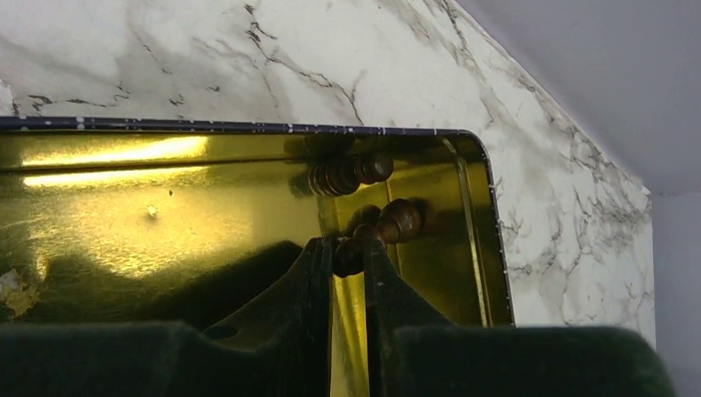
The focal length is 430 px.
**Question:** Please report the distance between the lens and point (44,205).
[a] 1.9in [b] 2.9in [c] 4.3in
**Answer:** [c]

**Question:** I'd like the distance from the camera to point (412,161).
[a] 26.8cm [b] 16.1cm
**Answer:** [b]

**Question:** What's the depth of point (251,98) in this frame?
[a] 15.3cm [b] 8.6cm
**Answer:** [a]

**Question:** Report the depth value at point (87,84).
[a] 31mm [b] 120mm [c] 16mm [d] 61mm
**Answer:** [b]

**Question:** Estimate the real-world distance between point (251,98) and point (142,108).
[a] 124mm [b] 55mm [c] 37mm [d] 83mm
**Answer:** [c]

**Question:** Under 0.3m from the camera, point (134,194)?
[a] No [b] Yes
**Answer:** [b]

